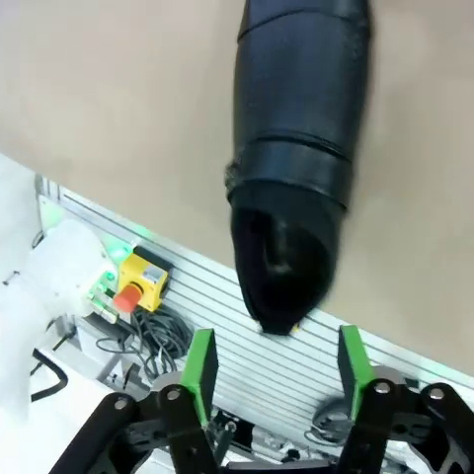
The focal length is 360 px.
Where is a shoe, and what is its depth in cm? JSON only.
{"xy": [297, 147], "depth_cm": 18.2}
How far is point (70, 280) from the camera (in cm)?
54.6
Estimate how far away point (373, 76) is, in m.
0.22
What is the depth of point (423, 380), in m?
0.57
